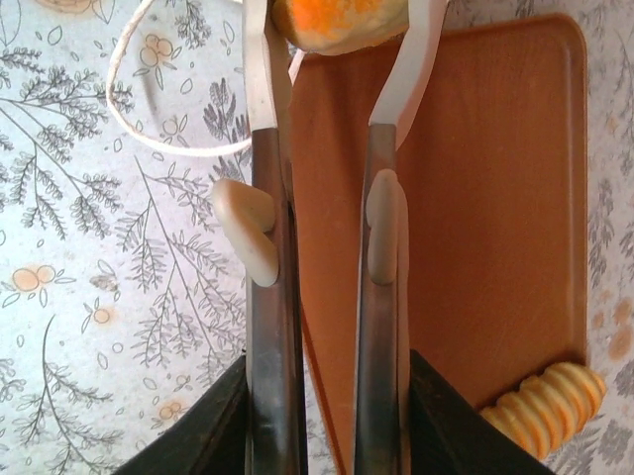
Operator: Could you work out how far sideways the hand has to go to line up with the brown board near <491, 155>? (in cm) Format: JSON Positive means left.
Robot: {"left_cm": -12.9}
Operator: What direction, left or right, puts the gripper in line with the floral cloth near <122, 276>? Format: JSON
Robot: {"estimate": "left"}
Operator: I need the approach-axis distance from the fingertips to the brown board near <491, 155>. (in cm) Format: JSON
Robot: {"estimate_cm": 22.0}
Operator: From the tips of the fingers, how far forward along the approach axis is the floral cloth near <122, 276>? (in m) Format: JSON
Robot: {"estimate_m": 0.116}
